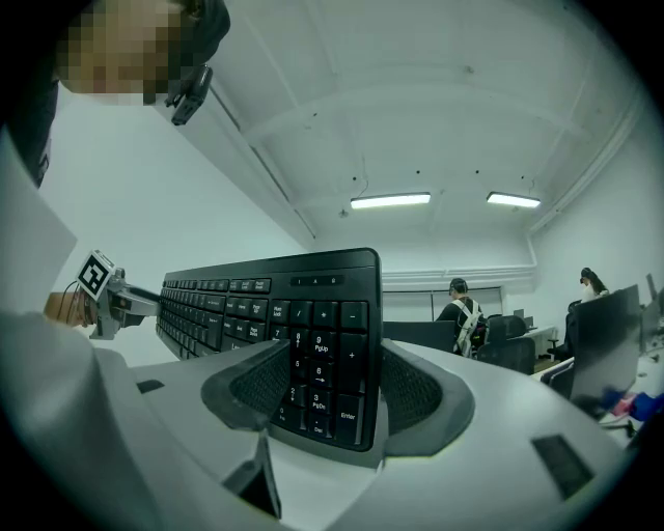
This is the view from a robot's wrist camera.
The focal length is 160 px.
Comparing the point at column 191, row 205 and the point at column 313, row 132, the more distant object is the point at column 313, row 132.
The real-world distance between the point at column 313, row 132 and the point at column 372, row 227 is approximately 2.4 m.
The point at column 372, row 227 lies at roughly 3.6 m from the camera.
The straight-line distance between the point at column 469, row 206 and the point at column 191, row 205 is 4.4 m.
